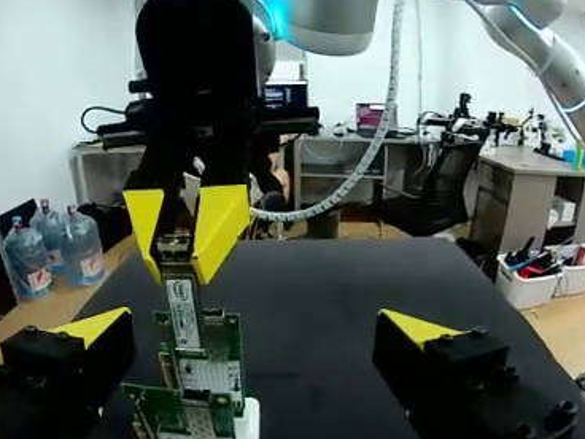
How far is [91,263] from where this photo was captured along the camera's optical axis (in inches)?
68.90

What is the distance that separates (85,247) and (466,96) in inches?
104.17

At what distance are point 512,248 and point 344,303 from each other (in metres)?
1.748

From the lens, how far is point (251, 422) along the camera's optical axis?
0.289m

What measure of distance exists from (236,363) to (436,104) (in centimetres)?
315.0

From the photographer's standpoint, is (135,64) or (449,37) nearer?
(449,37)

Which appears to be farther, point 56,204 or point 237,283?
point 56,204

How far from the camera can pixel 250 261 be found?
616 mm

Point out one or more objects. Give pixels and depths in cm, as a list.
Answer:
- optical module (183, 310): 12.9 cm

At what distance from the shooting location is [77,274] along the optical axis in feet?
5.642

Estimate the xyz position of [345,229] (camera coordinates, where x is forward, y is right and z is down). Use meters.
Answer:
(2.711, 0.435, 0.087)

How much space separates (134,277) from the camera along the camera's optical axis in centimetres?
53.6

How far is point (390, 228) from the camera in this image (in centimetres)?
269.7

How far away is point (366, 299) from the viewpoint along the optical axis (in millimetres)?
502

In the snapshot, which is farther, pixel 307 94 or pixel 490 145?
pixel 307 94

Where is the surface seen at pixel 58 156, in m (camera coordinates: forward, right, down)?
(2.195, -1.889, -0.483)

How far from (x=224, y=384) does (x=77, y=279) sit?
1955mm

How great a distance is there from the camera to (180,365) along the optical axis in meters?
0.243
